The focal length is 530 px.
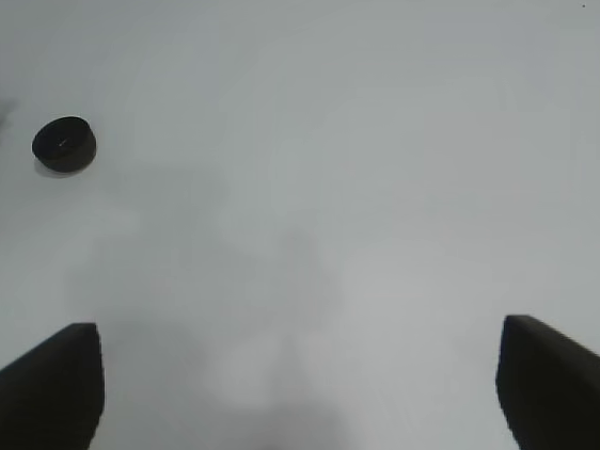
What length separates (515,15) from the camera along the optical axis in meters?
0.507

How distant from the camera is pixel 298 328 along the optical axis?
354 mm

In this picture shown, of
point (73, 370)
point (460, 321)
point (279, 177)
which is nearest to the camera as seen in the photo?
point (73, 370)

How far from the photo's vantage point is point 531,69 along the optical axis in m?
0.469

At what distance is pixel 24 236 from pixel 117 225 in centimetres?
7.0

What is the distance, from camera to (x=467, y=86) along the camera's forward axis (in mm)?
462

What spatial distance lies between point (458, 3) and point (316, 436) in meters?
0.420

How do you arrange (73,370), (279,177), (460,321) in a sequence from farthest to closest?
(279,177) > (460,321) > (73,370)

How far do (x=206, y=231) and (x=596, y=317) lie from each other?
268 mm

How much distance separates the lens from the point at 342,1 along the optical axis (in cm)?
53.0

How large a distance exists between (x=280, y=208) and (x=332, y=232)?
0.045 meters

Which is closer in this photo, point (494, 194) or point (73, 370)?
point (73, 370)

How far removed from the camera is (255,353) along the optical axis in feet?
1.136

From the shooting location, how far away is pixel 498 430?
12.52 inches

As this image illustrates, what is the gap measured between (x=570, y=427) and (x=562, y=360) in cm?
1.1

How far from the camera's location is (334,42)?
0.500 metres

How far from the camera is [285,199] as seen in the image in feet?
1.338

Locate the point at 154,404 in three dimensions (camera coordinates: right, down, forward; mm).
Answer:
(-90, 111, 332)

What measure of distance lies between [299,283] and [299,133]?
5.37 inches

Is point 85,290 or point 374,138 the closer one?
point 85,290

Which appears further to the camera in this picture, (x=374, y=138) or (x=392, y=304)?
(x=374, y=138)

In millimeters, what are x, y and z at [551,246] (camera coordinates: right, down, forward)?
(174, 15, 379)

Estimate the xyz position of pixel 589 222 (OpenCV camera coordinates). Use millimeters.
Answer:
(205, -2, 387)
